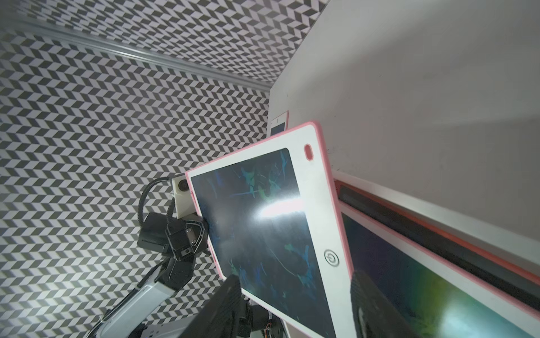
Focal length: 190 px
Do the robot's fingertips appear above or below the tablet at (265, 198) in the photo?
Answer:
below
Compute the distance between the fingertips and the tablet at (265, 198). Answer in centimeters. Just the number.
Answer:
8
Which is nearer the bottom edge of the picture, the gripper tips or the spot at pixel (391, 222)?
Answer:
the gripper tips
